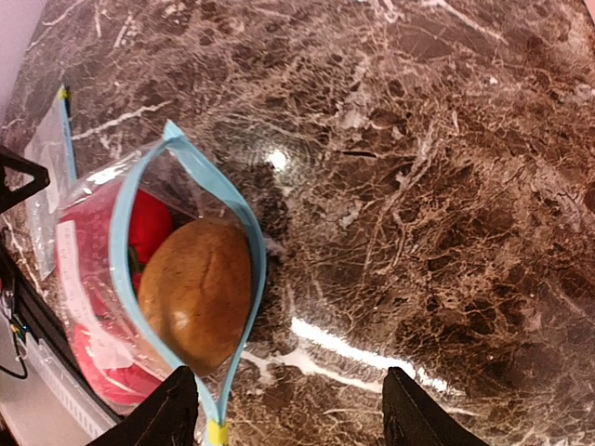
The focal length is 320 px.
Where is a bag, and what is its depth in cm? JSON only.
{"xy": [123, 357], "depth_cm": 14.4}
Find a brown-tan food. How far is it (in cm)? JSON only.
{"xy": [195, 293], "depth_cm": 12.6}
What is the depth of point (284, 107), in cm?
17.3
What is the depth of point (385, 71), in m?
0.150
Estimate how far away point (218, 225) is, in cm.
15.0
